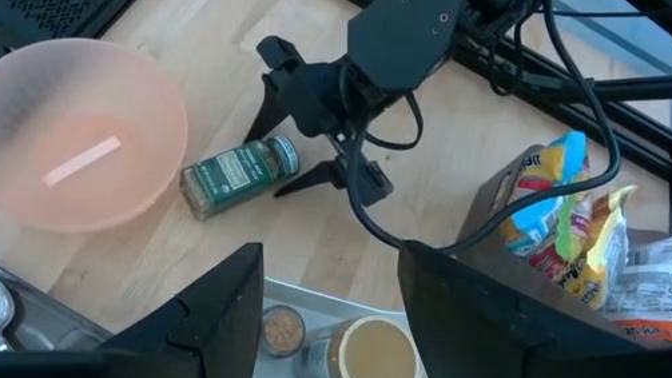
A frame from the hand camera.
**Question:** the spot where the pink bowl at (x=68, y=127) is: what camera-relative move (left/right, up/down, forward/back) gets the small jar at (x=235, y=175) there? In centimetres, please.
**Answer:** left 15.9; up 4.5; forward 1.6

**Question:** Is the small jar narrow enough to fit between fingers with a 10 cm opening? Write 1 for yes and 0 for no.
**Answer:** 1

